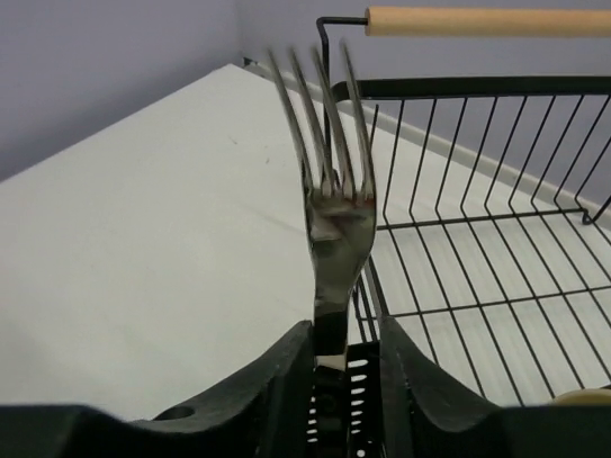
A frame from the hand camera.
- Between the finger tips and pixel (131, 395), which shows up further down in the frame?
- Pixel (131, 395)
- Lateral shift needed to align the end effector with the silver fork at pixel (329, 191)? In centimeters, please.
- Left by 0.3 cm
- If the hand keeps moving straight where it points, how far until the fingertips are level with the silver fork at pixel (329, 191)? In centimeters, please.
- 0.7 cm
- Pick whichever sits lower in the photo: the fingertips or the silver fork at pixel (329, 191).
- The fingertips
